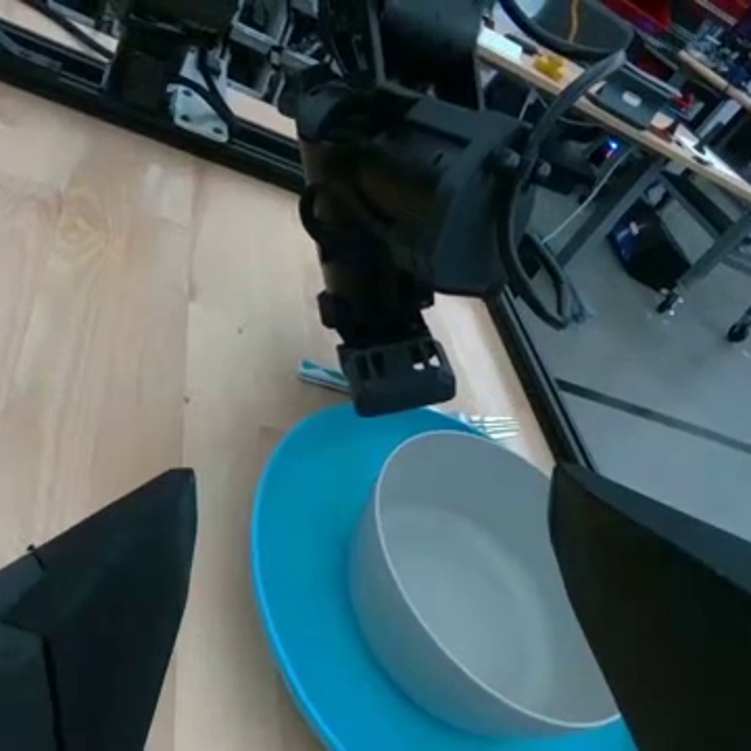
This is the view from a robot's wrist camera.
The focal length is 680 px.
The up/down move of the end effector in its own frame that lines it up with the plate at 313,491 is 5.2 in down.
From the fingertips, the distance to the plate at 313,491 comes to 10.4 in.
